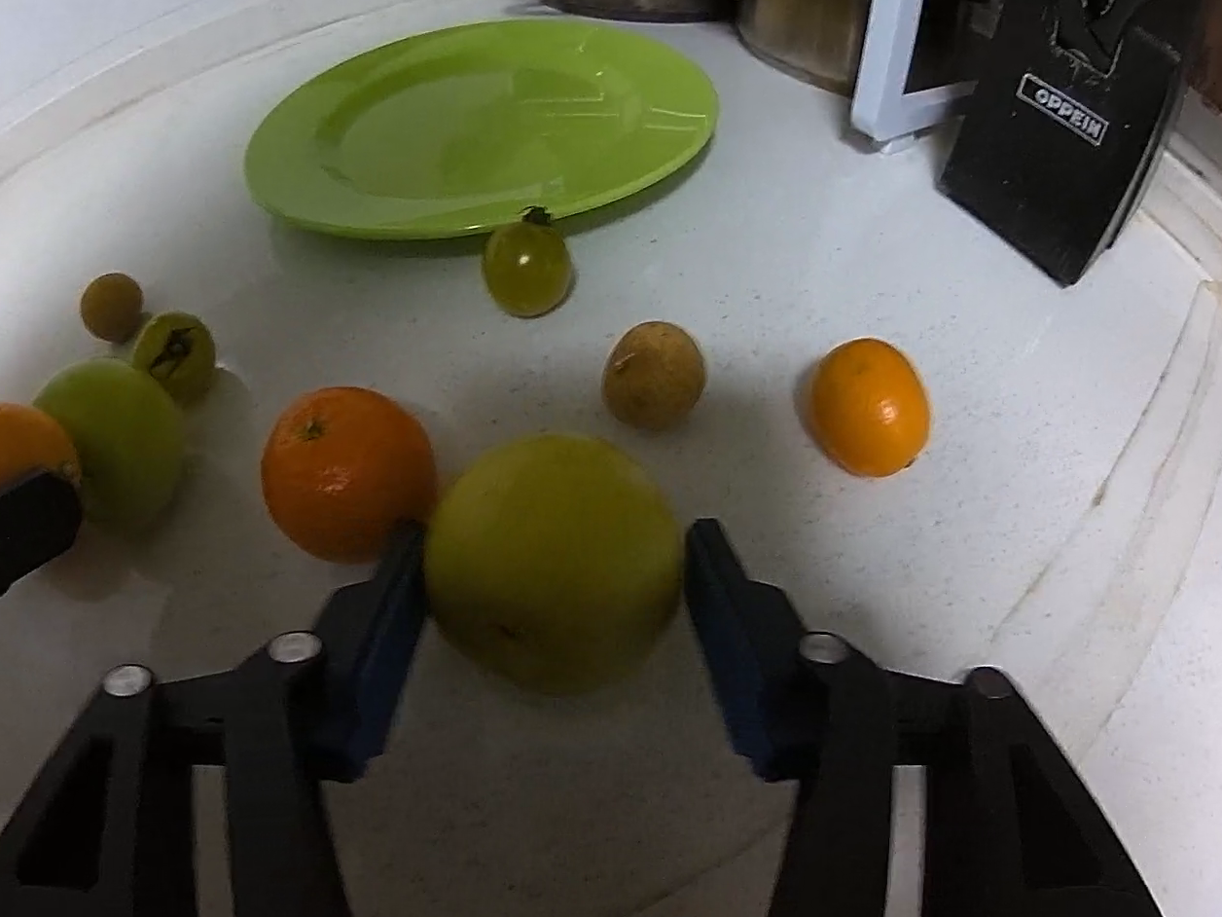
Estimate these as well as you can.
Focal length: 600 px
Prompt: Which way, right or left in the image, would the yellow-green fruit at pixel x=552, y=551 be shoved if the green apple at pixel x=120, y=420 were pushed straight into it?
1. left
2. right
Response: 2.

Prompt: Which side of the smaller orange fruit at pixel x=866, y=401 would I tap, left or right as seen in the image, to move it closer to the green apple?
1. right
2. left
Response: 1.

Prompt: In a list sorted by increasing x-coordinate, would an object exactly at the image centre come before or after the smaller orange fruit at pixel x=866, y=401?
1. after
2. before
Response: 2.

